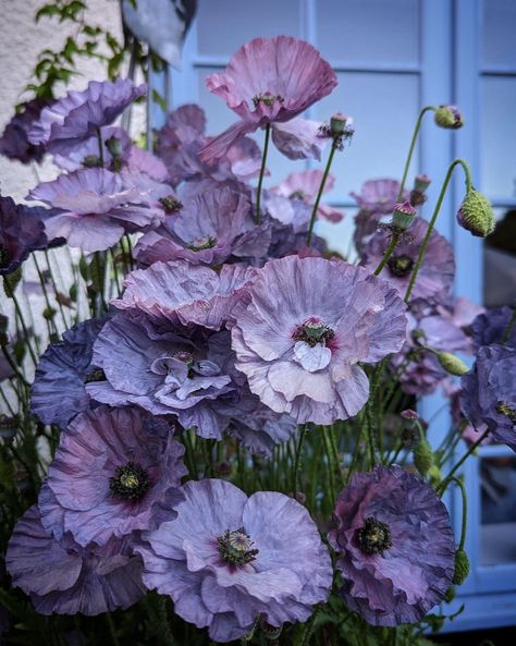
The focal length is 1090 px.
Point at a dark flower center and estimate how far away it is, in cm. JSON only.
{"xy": [314, 332], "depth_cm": 45.3}
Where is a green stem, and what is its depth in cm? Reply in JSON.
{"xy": [434, 218], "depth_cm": 49.1}
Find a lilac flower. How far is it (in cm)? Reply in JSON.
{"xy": [237, 560], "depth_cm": 43.9}
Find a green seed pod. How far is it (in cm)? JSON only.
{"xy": [476, 215], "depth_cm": 48.7}
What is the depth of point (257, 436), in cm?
47.4
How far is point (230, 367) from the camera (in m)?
0.450
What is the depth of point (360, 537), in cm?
48.4
